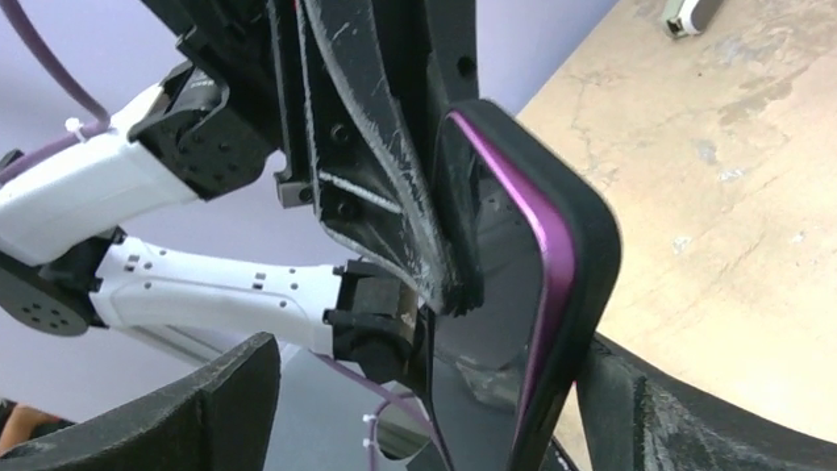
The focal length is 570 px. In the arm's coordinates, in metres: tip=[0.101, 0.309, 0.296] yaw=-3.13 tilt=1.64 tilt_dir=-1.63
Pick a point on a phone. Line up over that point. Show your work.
Phone: at (513, 345)
Where the gripper would land: (488, 385)
Error right in the picture ≈ 0.020 m
Error up in the picture ≈ -0.004 m
Picture right, in the arm's axes = (cos(yaw), sin(yaw)) = (cos(-3.13), sin(-3.13)) = (-1.000, -0.012)
Picture up, in the arm's axes = (-sin(yaw), cos(yaw)) = (0.012, -1.000)
Move = error right × picture right + error up × picture up = 0.020 × (-1.000, -0.012) + (-0.004) × (0.012, -1.000) = (-0.020, 0.004) m
Target = tip + move = (0.101, 0.309) + (-0.020, 0.004) = (0.081, 0.313) m
Length of the move = √((-0.020)² + 0.004²) = 0.02040 m
Lined up before moving (within 0.02 m)? 0.02040 ≥ 0.02, so no
